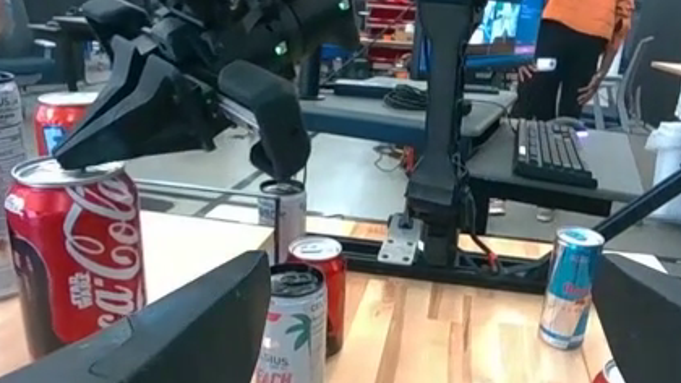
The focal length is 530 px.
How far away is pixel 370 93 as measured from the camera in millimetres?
1287

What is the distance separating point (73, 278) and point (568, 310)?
0.501 meters

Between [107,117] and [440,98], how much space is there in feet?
1.423

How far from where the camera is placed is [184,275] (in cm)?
43.3

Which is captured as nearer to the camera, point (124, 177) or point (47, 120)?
point (124, 177)

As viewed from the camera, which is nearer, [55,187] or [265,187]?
[55,187]

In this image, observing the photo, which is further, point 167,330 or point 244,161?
point 244,161

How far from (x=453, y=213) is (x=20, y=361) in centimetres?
50.8

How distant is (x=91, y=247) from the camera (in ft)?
0.895

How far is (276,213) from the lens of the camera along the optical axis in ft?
1.759

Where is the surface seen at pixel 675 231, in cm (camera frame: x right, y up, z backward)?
(207.1, -24.7, -307.1)

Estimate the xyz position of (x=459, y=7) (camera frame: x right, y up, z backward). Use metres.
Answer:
(0.135, 0.208, -0.581)

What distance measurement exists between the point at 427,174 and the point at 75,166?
0.470 meters

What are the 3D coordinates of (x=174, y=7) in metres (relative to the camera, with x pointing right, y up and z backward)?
(-0.096, 0.107, -0.313)

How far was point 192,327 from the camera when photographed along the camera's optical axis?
0.075 meters

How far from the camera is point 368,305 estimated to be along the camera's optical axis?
0.672m

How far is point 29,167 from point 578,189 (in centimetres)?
91.7

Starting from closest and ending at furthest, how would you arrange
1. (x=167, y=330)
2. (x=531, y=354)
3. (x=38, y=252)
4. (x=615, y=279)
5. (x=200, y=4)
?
(x=167, y=330) → (x=615, y=279) → (x=38, y=252) → (x=200, y=4) → (x=531, y=354)

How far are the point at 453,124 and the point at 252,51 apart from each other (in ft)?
1.271

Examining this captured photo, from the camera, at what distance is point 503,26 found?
1.265 metres

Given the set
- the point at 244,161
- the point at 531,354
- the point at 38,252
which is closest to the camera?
the point at 38,252

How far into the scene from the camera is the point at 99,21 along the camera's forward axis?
1.119 ft

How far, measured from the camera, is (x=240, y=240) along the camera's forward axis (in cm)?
50.4
